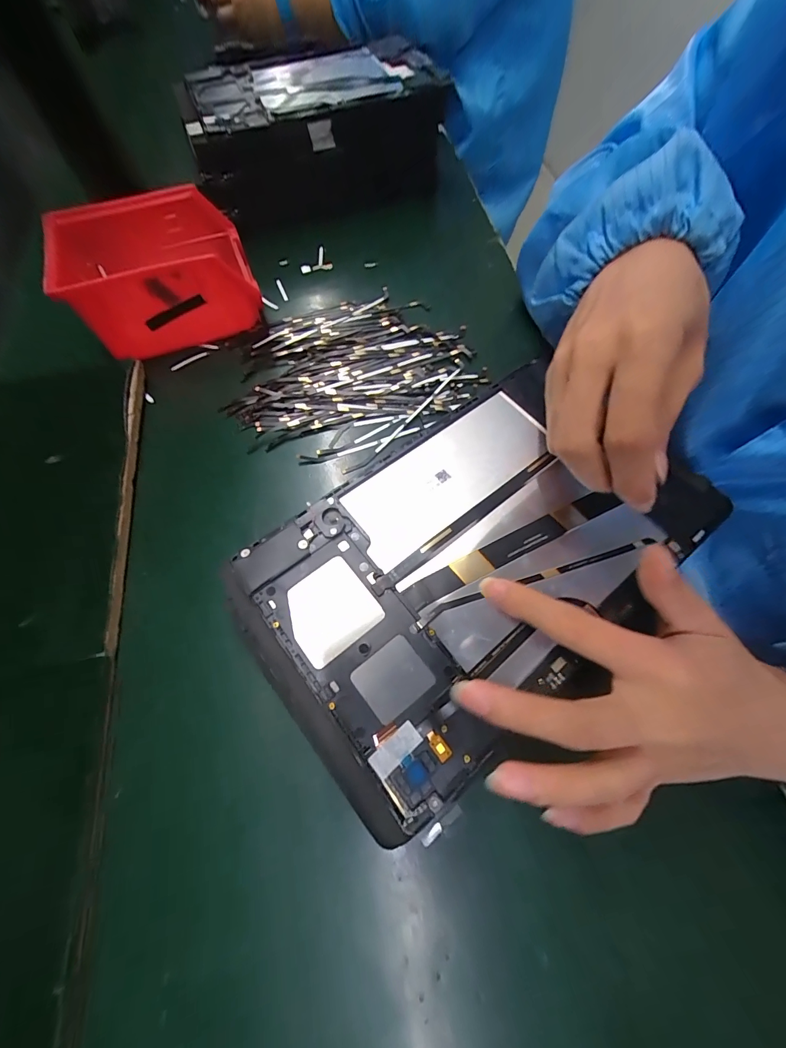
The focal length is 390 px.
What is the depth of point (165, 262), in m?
0.292
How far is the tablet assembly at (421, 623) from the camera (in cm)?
21.1
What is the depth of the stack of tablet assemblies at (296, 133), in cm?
41.5
